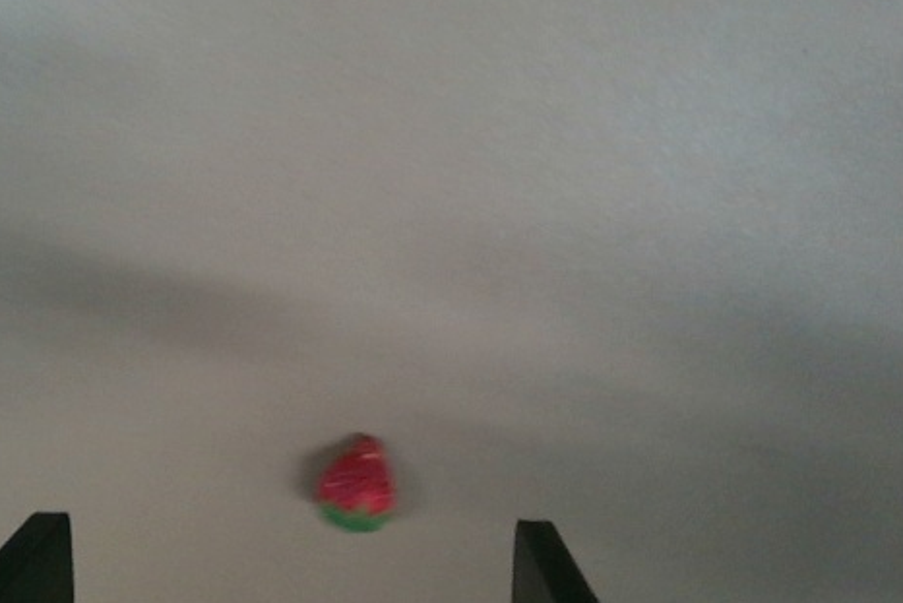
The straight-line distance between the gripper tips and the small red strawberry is 13.2 cm.
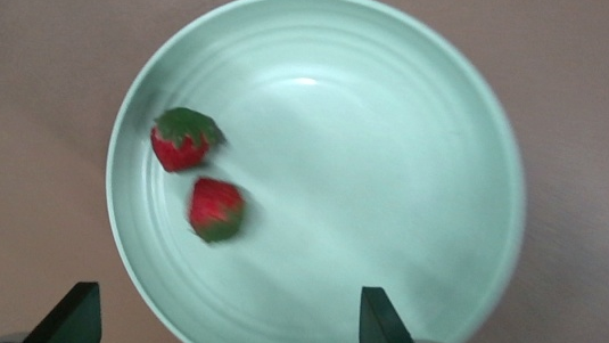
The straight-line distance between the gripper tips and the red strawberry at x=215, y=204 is 6.8 cm.
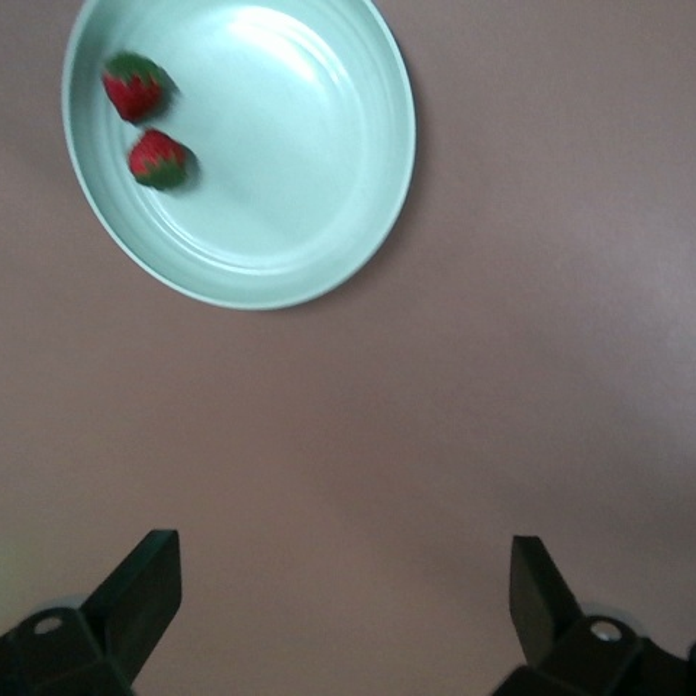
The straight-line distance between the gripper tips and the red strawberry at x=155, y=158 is 25.4 cm.
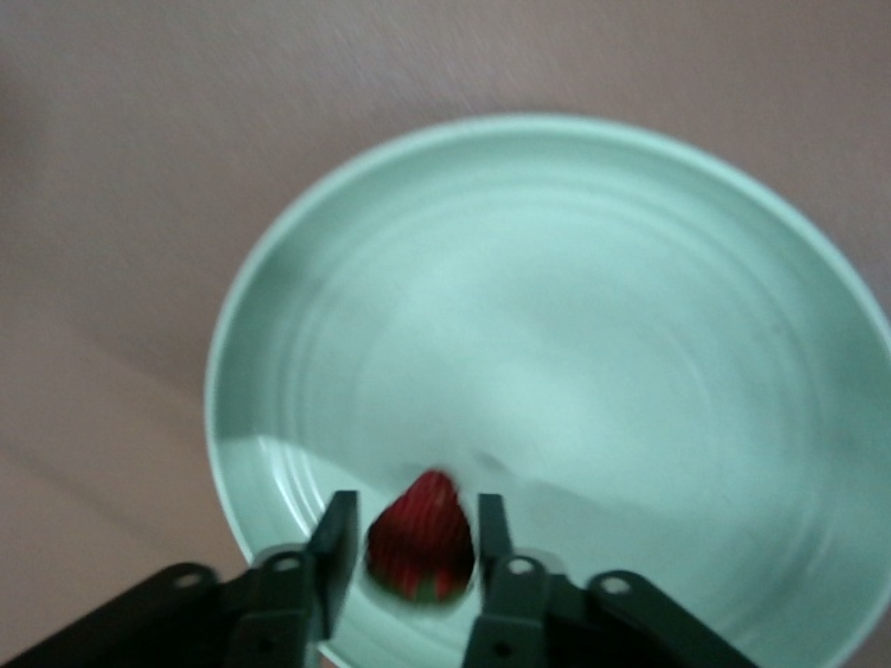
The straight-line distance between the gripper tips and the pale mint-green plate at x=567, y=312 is 8.4 cm.
